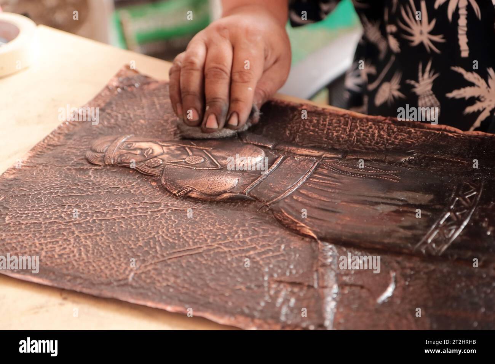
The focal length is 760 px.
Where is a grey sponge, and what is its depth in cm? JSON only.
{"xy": [217, 133], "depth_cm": 71.7}
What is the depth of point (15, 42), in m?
0.841
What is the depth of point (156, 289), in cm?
59.4
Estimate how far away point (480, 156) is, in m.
0.667
